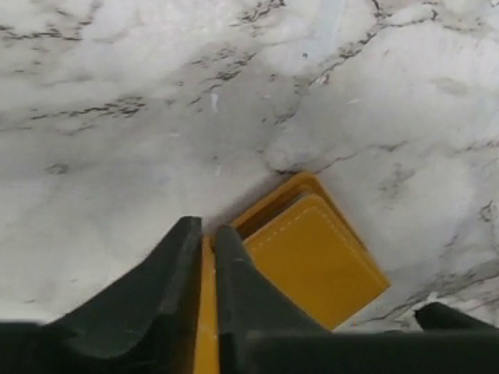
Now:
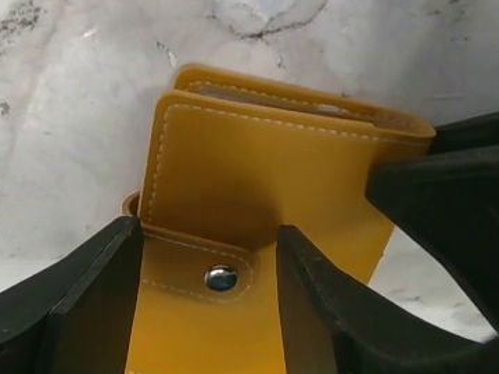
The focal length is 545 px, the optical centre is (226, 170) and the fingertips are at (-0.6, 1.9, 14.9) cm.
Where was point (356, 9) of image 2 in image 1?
[344, 174]
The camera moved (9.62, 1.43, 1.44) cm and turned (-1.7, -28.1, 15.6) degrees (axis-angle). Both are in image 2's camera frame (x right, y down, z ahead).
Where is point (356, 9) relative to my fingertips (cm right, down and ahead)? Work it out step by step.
In image 1: (344, 174)
Lens distortion: small
Without the rotation = (344, 174) rotated by (1.7, 28.1, -15.6) degrees = (677, 72)
Shift in x = 677 - 356 = 321 px
Pixels from centre = 677 - 226 = 451 px
Depth = (focal length * move right - pixels from centre * move ahead) / shift = (545 * 9.62 - 451 * 1.44) / 321 = (5242.9 - 649.44) / 321 = 4593.46 / 321 = 14.3 cm
Right of the camera = (x - centre x) * depth / focal length = (356 - 226) * 14.3 / 545 = 3.4 cm
Down from the camera = (y - centre y) * depth / focal length = (9 - 170) * 14.3 / 545 = -4.2 cm
Offset = (right, down, depth) - fingertips = (3.4, -4.2, 14.3) - (-0.6, 1.9, 14.9) = (4.0, -6.1, -0.6) cm
Would closing now pinch that exact spot? no
